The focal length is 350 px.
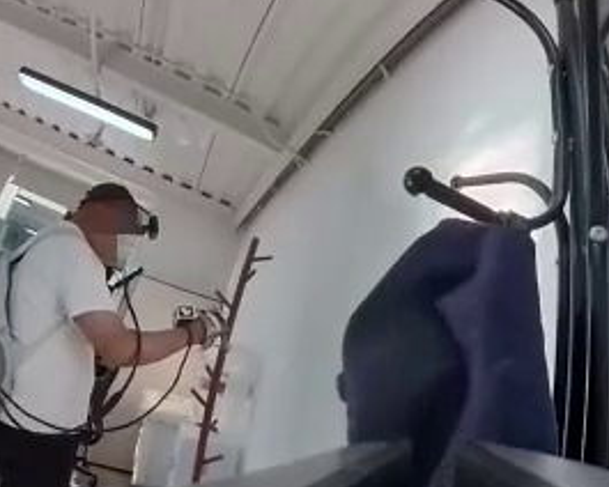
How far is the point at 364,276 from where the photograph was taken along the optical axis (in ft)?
3.332

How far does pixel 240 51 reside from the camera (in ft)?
6.960

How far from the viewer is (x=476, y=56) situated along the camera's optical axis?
3.138 feet

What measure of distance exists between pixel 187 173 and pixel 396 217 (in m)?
3.281

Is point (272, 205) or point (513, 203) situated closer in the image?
point (513, 203)

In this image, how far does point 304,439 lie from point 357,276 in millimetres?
524

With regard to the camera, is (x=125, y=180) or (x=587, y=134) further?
(x=125, y=180)

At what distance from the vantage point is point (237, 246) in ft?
12.971

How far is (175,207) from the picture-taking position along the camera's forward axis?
395.4 cm

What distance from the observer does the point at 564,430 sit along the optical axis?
13.4 cm

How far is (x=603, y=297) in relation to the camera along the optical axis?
148mm

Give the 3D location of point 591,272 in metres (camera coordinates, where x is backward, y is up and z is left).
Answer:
(-0.158, -0.015, -0.168)

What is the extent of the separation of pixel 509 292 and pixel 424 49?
5.265ft

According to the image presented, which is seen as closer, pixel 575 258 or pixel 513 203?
pixel 575 258

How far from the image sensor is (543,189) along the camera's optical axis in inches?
9.66

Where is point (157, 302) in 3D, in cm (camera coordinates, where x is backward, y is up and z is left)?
(-352.1, -54.9, 147.0)

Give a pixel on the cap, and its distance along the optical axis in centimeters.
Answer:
(456, 341), 15.1 centimeters

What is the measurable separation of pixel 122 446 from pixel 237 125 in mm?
2967
